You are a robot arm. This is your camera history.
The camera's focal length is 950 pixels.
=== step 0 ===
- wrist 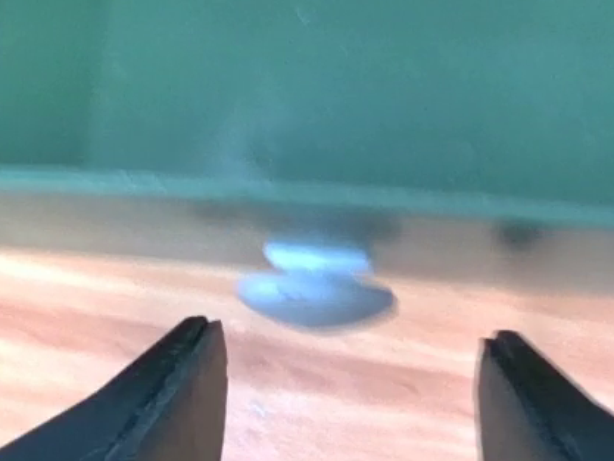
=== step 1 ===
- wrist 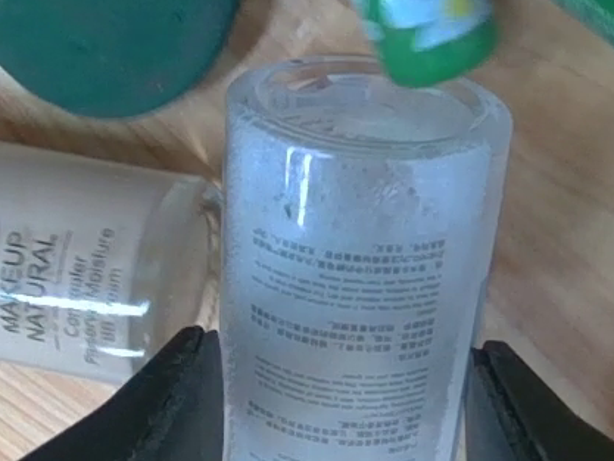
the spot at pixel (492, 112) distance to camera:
13.1 cm
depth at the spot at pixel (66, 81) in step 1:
15.9 cm
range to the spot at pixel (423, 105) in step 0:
16.5 cm
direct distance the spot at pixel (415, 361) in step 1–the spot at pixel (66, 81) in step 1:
7.5 cm
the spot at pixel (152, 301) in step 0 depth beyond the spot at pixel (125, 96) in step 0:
14.9 cm
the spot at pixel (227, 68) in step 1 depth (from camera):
16.0 cm
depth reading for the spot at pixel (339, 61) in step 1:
15.0 cm
